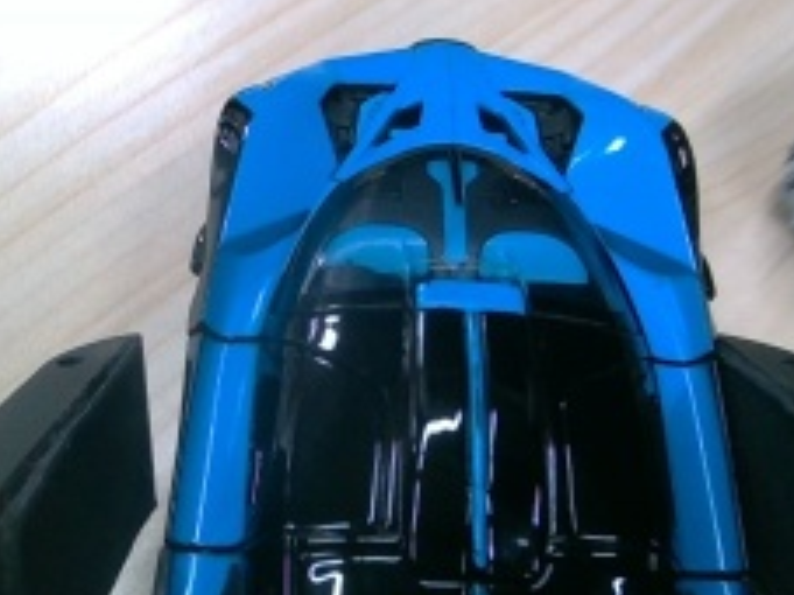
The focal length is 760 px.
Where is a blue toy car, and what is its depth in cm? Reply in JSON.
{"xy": [452, 582], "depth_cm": 7.2}
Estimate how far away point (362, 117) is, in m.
0.092
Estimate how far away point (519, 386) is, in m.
0.078
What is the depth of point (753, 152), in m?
0.148
